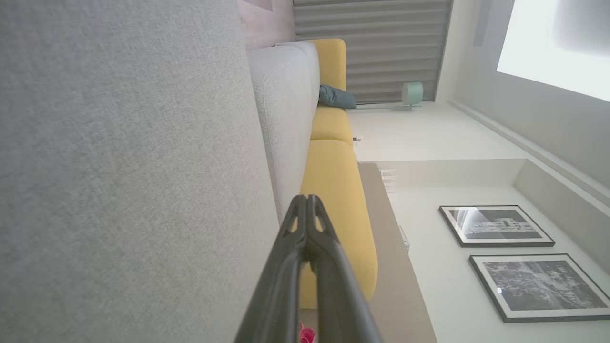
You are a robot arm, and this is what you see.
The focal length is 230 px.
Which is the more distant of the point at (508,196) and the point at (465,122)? I think the point at (465,122).
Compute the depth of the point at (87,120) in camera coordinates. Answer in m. 0.12 meters or so.
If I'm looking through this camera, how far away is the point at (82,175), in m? Depth: 0.12 meters.
